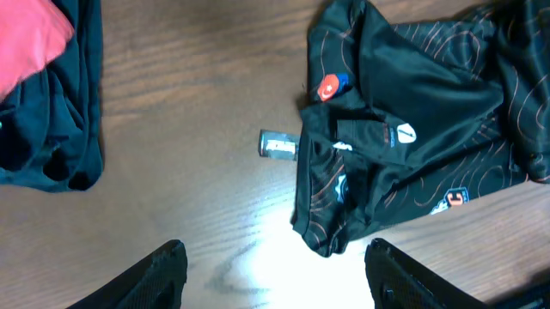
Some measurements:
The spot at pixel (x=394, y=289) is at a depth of 7.6 cm.
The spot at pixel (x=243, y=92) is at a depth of 31.7 cm.
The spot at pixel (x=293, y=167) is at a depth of 32.8 cm.
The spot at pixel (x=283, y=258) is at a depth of 33.7 cm.
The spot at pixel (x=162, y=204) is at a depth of 31.9 cm.
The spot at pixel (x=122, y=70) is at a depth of 30.4 cm.
